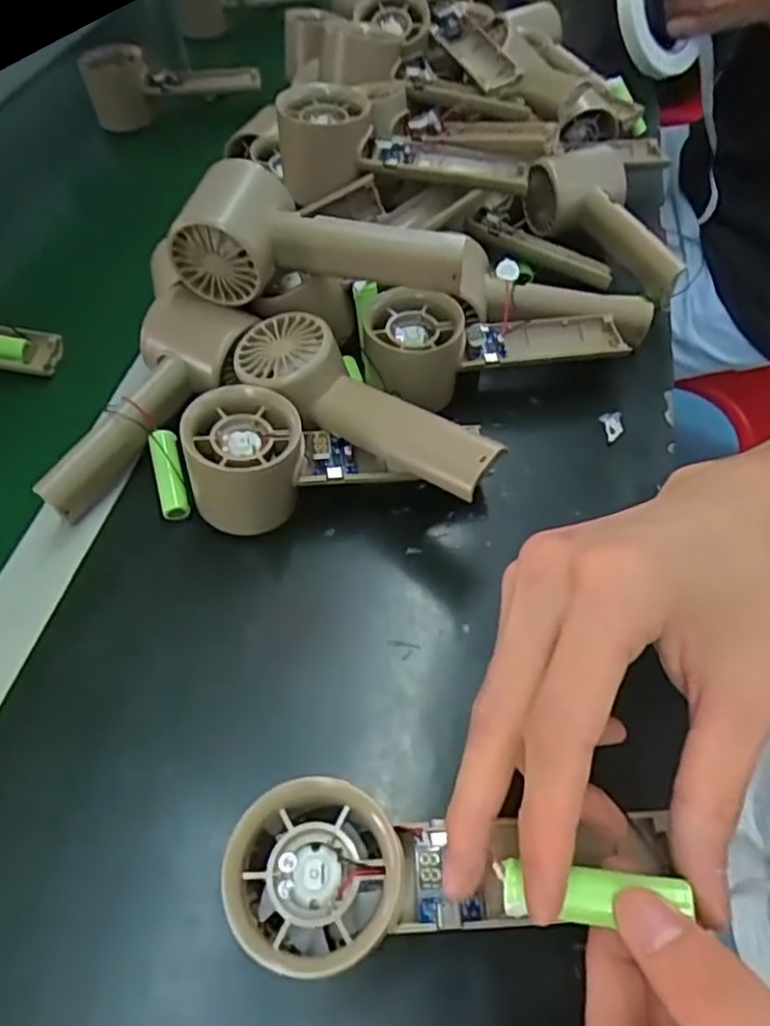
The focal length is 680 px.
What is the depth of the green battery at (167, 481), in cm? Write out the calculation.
Edge pixels: (161, 430), (178, 522)
Actual size ≈ 5.0 cm
Size in the image = sqrt((178 - 161)^2 + (522 - 430)^2) = 94 px
Depth = focal length * actual size / size in the image = 680 * 5.0 / 94 = 36.2 cm
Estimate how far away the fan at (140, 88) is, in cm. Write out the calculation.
Edge pixels: (98, 121), (257, 68)
Actual size ≈ 16.8 cm
Size in the image = sqrt((257 - 98)^2 + (121 - 68)^2) = 168 px
Depth = focal length * actual size / size in the image = 680 * 16.8 / 168 = 68.0 cm
